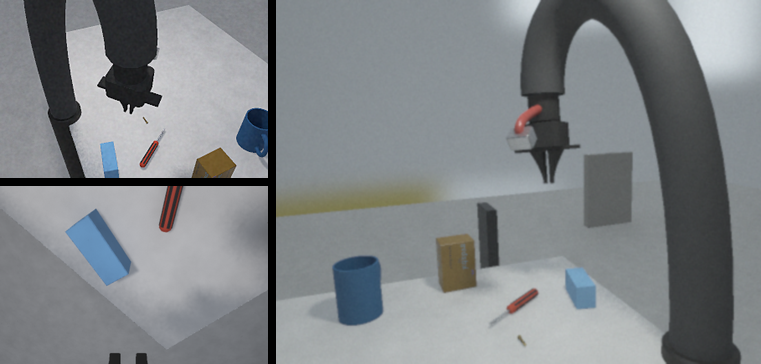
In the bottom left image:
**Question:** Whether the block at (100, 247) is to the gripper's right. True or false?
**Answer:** False

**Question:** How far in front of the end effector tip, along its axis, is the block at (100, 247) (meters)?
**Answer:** Roughly 0.160 meters.

